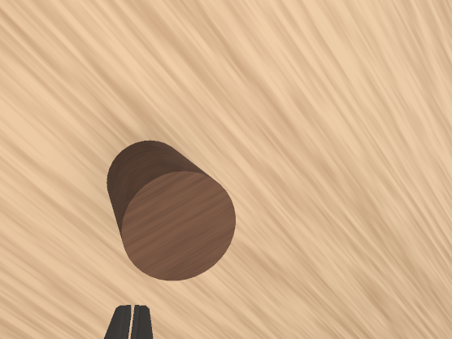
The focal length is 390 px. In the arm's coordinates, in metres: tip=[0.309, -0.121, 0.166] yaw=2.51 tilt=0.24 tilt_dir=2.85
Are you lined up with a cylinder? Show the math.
Cylinder: pixel (168, 211)
Going straight down, the gripper lands at: (105, 199)
Error right in the image: about 0.021 m
Error up in the image: about 0.018 m, after correcting for the viewing angle (in raw pixels, the point is below the landing spot)
Image right, in the arm's axes = (cos(yaw), sin(yaw)) = (cos(2.51), sin(2.51)) = (-0.807, 0.590)
Image up, in the arm's axes = (-sin(yaw), cos(yaw)) = (-0.590, -0.807)
Move = error right * image right + error up * image up = 0.021 * (-0.807, 0.590) + 0.018 * (-0.590, -0.807) = (-0.028, -0.002) m
Goal = tip + move = (0.309, -0.121) + (-0.028, -0.002) = (0.281, -0.123) m
Distance to move = sqrt((-0.028)^2 + (-0.002)^2) = 0.028 m
Lined up (within 0.02 m)? 0.028 >= 0.02, so no
